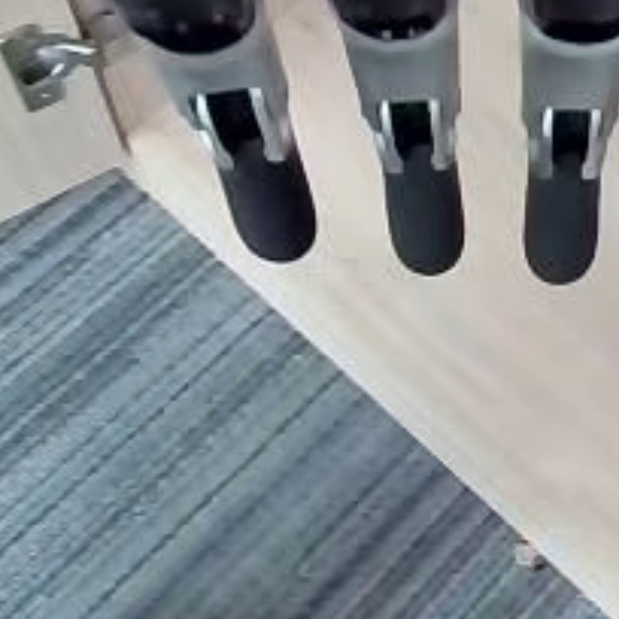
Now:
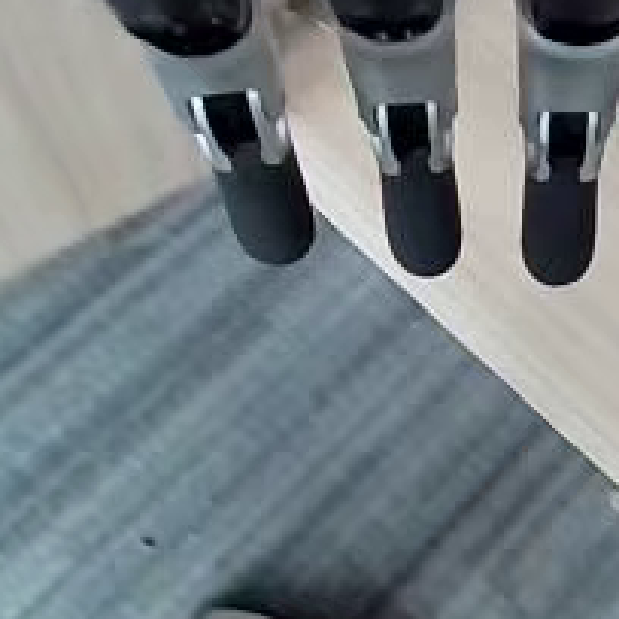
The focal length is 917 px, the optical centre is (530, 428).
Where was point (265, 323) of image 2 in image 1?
[130, 358]
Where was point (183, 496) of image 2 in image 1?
[33, 553]
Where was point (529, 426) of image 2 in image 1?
[427, 473]
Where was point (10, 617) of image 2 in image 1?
out of view
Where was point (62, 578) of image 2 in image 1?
out of view
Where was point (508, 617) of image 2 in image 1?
out of view
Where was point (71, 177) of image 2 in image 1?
out of view
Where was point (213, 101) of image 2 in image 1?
on the gripper
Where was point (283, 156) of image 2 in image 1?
on the gripper
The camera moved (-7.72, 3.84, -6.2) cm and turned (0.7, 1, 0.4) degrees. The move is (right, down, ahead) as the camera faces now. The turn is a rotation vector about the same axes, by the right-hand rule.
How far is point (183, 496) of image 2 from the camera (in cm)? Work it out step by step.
In image 1: (33, 553)
Lens distortion: small
With the camera's turn undone = (33, 553) rotated by (-0.7, -1, -0.4) degrees = (12, 569)
Shift in x = 12 - 183 = -171 px
Pixels from centre = 12 - 530 = -518 px
Depth = (focal length · move right - pixels from centre · move ahead) / shift = (917 · (-7.72) - (-518) · (-6.2)) / (-171) = (-7079.24 - 3211.6) / (-171) = -10290.84 / (-171) = 60.2 cm
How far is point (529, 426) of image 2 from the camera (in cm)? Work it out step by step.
In image 1: (427, 473)
Lens distortion: small
With the camera's turn undone = (427, 473) rotated by (-0.7, -1, -0.4) degrees = (411, 485)
Shift in x = 411 - 529 = -118 px
Pixels from centre = 411 - 530 = -119 px
Depth = (focal length · move right - pixels from centre · move ahead) / shift = (917 · (-7.72) - (-119) · (-6.2)) / (-118) = (-7079.24 - 737.8) / (-118) = -7817.04 / (-118) = 66.2 cm
